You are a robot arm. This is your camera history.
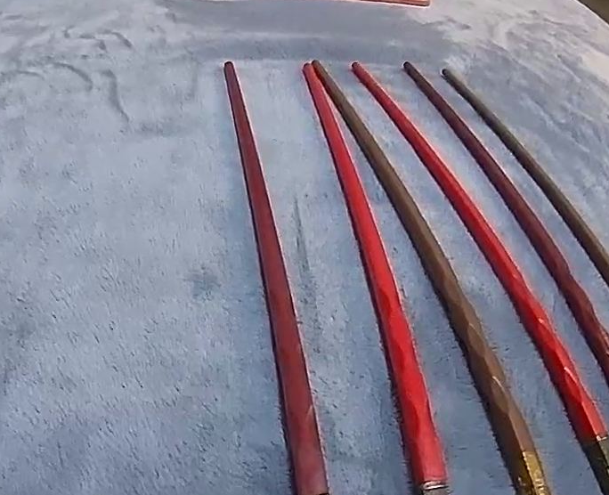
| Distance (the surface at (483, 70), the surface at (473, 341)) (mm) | 202 |
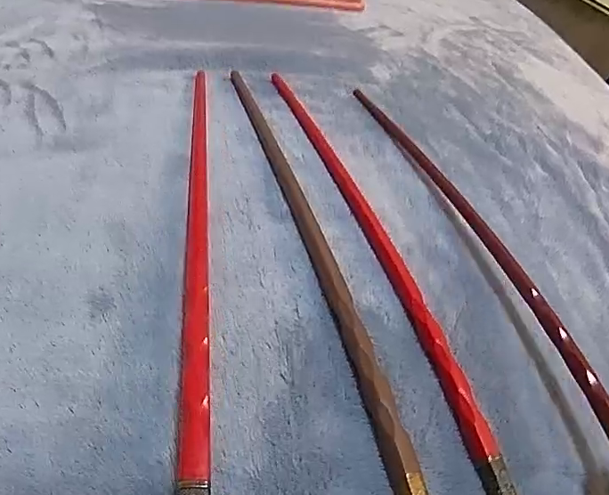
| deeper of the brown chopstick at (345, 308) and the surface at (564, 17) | surface at (564, 17) |
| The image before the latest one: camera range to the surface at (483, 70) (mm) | 297 |
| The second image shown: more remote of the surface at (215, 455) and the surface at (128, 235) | surface at (128, 235) |
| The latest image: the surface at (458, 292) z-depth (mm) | 197 |
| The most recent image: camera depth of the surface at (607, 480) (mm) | 162 |
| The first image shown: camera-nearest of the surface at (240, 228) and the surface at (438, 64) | surface at (240, 228) |
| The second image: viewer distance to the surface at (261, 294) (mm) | 171 |
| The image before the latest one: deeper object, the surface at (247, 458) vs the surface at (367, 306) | surface at (367, 306) |
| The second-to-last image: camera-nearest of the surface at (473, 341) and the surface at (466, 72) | surface at (473, 341) |
